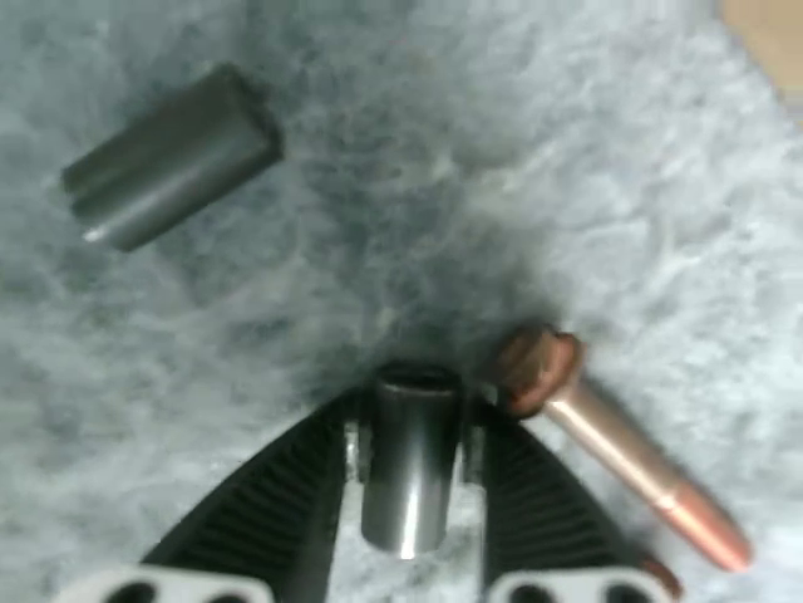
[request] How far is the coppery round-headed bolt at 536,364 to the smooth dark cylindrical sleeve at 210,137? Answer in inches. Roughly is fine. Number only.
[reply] 3
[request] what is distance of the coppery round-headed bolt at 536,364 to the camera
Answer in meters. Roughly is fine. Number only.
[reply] 0.12
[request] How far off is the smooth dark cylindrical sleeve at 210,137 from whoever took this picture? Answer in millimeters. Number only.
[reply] 93
